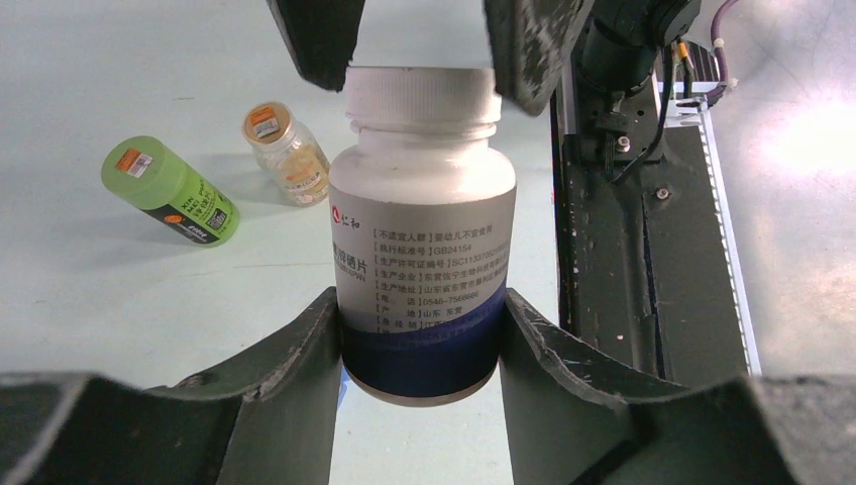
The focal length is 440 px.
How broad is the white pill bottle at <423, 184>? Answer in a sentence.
The breadth of the white pill bottle at <423, 184> is about 4.5cm.
